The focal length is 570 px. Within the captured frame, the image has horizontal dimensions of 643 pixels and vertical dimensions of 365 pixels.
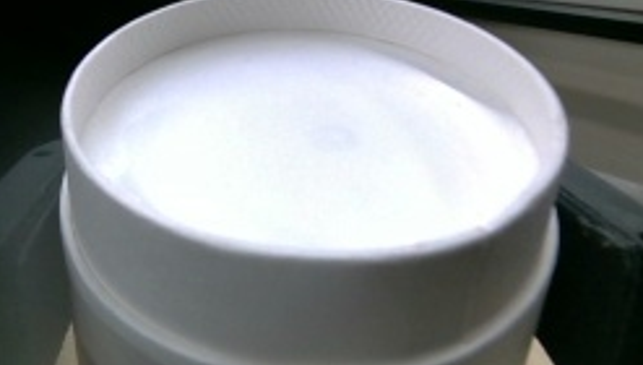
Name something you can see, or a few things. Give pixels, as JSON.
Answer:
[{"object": "cup", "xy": [308, 215]}]

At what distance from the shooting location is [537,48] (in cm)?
155.2

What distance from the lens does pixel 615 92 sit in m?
1.45

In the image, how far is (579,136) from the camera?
1552mm

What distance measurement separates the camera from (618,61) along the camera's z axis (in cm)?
142.6

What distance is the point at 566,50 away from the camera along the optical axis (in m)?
1.50

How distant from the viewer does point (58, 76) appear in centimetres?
119.9

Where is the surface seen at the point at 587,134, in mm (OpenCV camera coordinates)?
(661, -126, 1534)

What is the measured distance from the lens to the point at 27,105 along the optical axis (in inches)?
46.40

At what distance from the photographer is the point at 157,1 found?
1288mm
